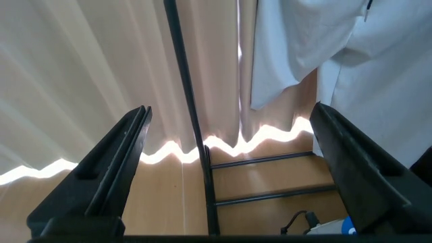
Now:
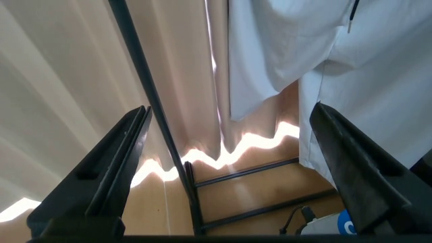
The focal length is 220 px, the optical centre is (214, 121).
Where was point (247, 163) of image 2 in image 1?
[262, 153]
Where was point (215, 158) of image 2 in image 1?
[232, 146]
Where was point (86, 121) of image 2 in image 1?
[121, 95]
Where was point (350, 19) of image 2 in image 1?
[367, 8]
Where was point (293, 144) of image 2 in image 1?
[308, 139]
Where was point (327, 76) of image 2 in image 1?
[345, 66]
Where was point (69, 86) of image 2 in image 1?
[111, 62]
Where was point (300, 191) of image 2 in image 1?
[311, 182]
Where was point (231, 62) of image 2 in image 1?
[256, 49]
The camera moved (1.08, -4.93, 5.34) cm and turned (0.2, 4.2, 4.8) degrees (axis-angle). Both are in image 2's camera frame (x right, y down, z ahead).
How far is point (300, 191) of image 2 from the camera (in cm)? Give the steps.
In image 1: (311, 182)
Lens distortion: small
With the camera's turn undone = (311, 182) rotated by (-0.2, -4.2, -4.8) degrees = (297, 174)
Parallax in y = 174 - 191 = -17 px
Pixels from centre = 174 - 121 = 53 px
Depth = (focal length × move down - pixels from centre × move ahead) / parallax = (220 × (-4.93) - 53 × 5.34) / (-17) = (-1084.6 - 283.02) / (-17) = -1367.62 / (-17) = 80.4 cm
